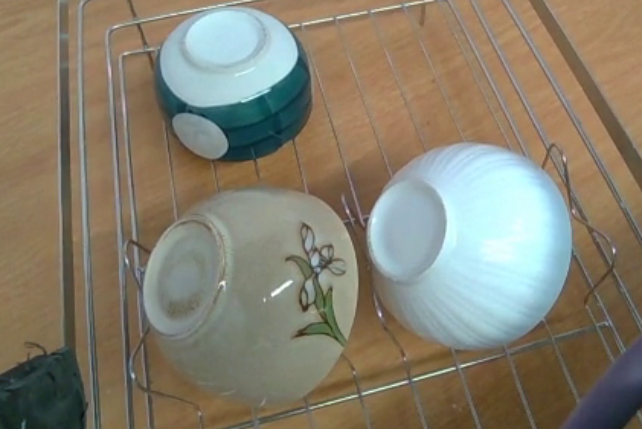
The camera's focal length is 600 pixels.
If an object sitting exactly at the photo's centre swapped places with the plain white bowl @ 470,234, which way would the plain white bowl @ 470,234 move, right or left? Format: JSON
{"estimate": "left"}
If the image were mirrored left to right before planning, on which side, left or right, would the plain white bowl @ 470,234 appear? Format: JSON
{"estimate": "left"}
